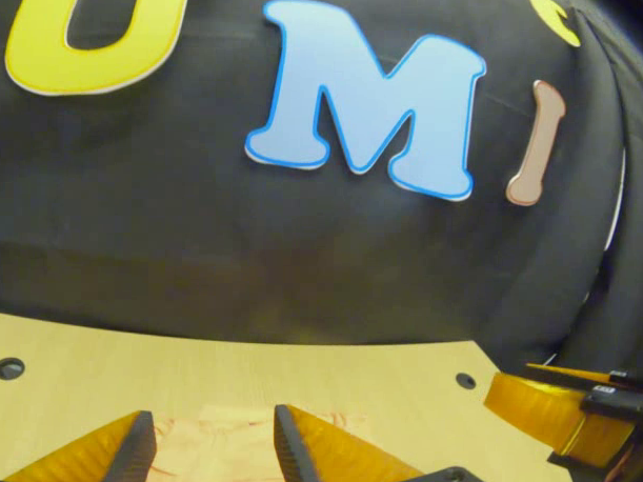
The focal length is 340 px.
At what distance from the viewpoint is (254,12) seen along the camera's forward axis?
0.421 meters

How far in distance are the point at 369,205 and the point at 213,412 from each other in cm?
45.9

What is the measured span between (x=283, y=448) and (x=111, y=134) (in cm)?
52.2

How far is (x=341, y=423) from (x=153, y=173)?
55.2cm

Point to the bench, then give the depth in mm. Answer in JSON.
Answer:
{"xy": [68, 384], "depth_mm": 375}

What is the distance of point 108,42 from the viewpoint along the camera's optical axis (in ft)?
1.191

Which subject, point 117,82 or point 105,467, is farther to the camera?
point 117,82

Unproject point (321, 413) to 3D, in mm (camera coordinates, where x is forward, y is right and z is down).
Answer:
(494, 19, 318)

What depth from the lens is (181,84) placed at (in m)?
0.431

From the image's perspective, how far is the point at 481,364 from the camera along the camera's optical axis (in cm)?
72.4

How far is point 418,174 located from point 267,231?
0.291 metres

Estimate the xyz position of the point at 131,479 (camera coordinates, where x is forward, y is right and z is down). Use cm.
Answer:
(7.2, -5.5, 9.2)

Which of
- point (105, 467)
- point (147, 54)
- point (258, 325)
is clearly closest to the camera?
point (105, 467)

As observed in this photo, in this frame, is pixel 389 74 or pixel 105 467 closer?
pixel 105 467

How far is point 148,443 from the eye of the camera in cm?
10.2

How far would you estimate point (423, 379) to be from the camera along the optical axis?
2.089 feet

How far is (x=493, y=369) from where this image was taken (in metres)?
0.707

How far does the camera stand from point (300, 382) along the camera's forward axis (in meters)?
0.556
